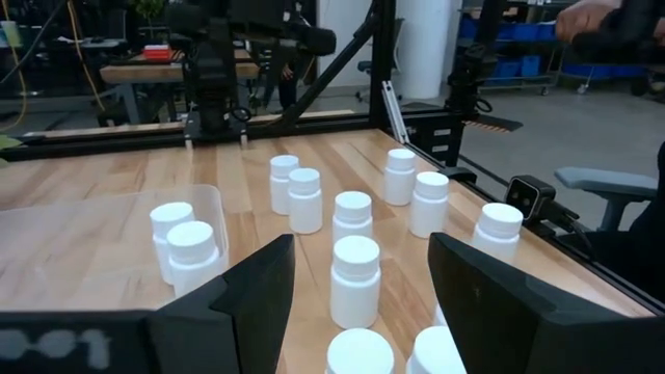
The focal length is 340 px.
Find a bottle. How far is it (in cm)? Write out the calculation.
Location: (354, 279)
Opposite edges: (330, 281), (379, 282)
Size in the image = √((379 − 330)² + (282 − 281)²) = 49 px
Physical size ≈ 3.8 cm
Depth = focal length × physical size ÷ size in the image = 340 × 3.8 ÷ 49 = 26.4 cm
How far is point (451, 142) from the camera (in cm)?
86.5
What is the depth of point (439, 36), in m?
4.26
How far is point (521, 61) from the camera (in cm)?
456.3
